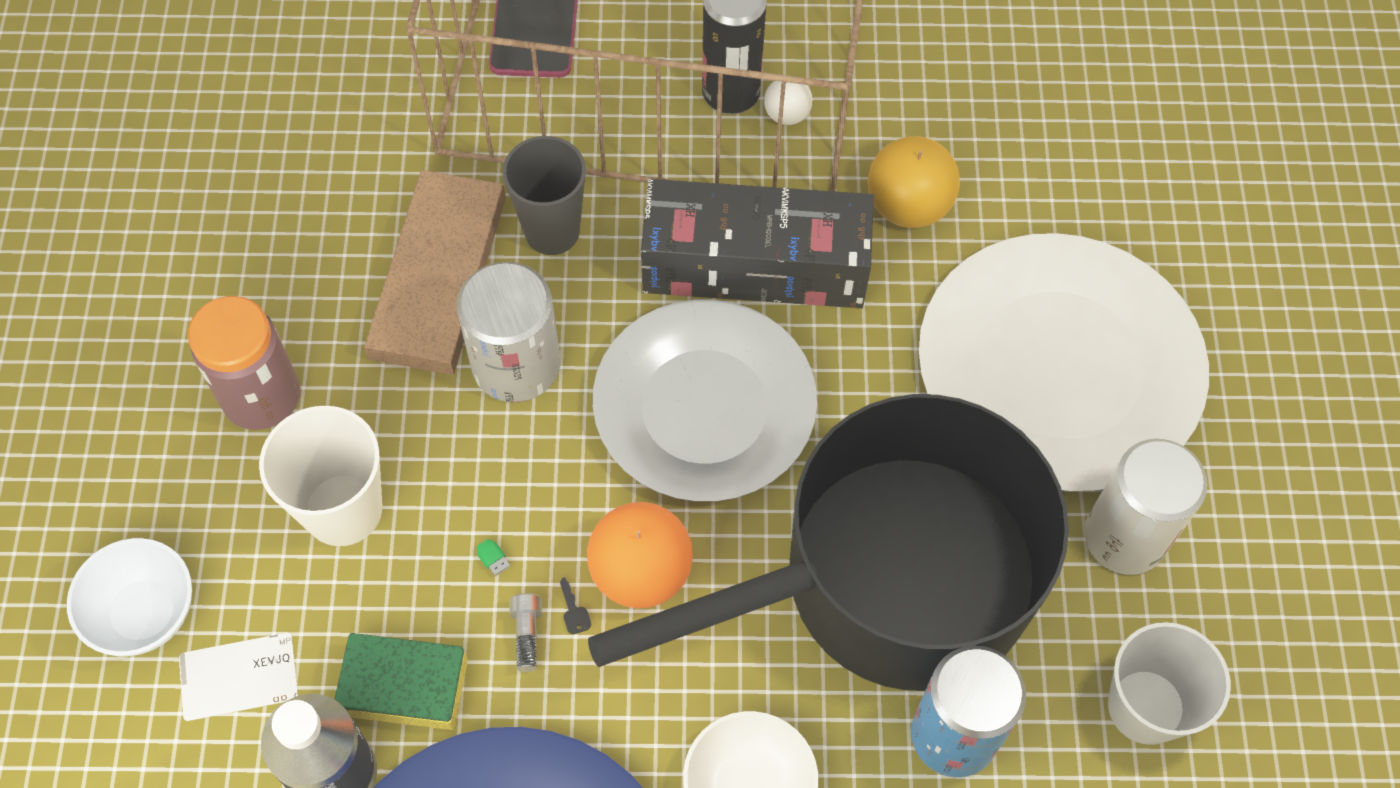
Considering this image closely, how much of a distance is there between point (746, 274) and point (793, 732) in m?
0.38

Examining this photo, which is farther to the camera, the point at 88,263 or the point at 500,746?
the point at 88,263

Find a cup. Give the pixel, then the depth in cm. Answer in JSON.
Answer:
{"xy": [544, 182], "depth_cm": 144.8}

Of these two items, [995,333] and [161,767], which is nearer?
[161,767]

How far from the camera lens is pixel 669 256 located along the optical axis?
54.63 inches

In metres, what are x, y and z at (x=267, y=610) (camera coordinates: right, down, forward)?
(-0.337, 0.169, 1.320)

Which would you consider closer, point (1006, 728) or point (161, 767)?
point (1006, 728)

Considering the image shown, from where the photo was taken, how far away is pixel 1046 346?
1.42 meters

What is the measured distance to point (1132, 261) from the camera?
144.8 cm

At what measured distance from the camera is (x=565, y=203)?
54.34 inches

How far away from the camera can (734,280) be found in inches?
55.70

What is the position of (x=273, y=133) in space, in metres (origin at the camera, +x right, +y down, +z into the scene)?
(-0.381, -0.233, 1.515)

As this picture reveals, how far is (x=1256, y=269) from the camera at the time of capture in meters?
1.46

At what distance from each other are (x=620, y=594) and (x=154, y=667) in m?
0.36

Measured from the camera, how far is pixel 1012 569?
4.383ft

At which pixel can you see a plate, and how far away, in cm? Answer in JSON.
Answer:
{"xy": [704, 400], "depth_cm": 139.8}

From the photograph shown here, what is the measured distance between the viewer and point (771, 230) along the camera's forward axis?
1.39 m

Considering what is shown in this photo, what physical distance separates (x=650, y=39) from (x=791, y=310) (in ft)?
1.02

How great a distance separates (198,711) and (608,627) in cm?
31.6
